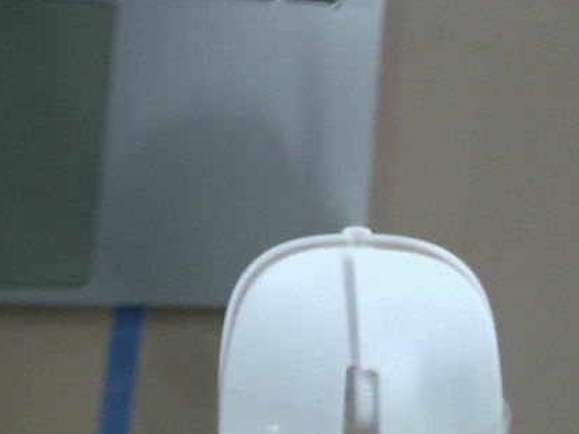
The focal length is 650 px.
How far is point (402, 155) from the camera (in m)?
0.224
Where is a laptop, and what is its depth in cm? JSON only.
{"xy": [121, 6], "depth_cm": 20.5}
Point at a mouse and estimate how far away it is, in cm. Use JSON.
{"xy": [359, 356], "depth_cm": 13.8}
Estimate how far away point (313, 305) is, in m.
0.140
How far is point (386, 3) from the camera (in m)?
0.225
